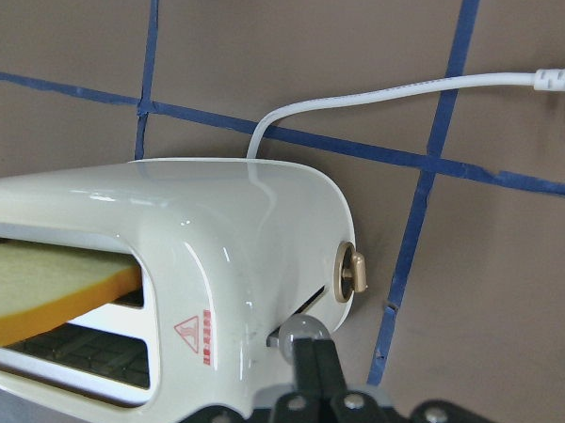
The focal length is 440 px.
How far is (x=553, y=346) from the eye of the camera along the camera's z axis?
0.908ft

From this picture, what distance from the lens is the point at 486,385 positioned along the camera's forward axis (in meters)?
0.298

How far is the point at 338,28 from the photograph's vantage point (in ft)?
0.984

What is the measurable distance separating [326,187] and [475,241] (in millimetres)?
104

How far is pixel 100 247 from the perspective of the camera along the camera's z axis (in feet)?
0.677

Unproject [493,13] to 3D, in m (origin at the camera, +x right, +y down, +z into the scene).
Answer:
(0.128, -0.120, 0.261)

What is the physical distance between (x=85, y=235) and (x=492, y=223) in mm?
241

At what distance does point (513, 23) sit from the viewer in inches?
10.12

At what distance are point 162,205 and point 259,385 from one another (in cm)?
9.0

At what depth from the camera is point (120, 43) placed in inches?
14.89

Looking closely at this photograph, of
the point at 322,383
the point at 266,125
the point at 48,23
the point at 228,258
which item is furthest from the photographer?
the point at 48,23

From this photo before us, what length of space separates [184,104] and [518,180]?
25.6cm

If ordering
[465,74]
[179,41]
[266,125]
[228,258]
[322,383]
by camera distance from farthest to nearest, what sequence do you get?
1. [179,41]
2. [266,125]
3. [465,74]
4. [228,258]
5. [322,383]

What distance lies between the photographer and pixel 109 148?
1.317ft

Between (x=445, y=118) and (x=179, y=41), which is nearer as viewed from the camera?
(x=445, y=118)

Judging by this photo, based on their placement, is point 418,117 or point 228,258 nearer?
point 228,258

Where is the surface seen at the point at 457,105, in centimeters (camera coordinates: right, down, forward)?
(11.2, -6.8, 27.7)

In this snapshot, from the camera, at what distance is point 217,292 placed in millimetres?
180

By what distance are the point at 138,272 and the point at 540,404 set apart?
26.9 centimetres

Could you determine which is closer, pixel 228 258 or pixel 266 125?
pixel 228 258

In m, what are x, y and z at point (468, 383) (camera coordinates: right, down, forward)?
(0.129, 0.120, 0.303)

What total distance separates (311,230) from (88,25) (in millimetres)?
298

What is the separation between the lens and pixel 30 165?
450mm
